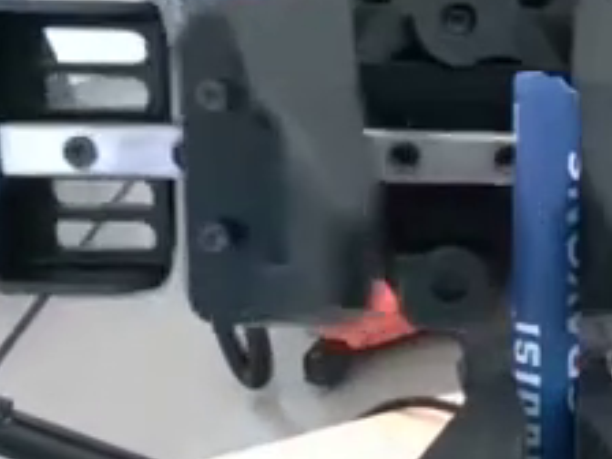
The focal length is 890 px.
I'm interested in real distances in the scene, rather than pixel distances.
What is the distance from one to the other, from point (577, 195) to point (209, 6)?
83mm

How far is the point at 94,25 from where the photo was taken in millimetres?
185

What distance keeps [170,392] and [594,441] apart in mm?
2627

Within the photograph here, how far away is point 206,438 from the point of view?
92.08 inches

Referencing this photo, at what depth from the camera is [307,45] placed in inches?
5.85

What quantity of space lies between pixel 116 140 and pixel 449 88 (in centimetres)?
6.5

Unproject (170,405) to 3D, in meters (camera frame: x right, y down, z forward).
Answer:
(-0.368, 0.499, 2.573)

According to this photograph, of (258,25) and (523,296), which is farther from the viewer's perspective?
(258,25)

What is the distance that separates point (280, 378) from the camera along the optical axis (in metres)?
2.47

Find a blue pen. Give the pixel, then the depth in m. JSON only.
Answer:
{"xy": [534, 285], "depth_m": 0.097}

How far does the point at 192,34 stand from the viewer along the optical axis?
0.16 m

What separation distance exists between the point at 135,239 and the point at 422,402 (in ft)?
1.85

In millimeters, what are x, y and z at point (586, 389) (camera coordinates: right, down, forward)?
(32, 18, 96)

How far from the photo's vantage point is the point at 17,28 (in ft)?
0.61

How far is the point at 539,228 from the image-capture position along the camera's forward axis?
97 millimetres

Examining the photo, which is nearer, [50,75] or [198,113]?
[198,113]

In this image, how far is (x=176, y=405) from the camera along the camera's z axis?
2.56 meters

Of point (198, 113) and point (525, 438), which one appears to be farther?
point (198, 113)
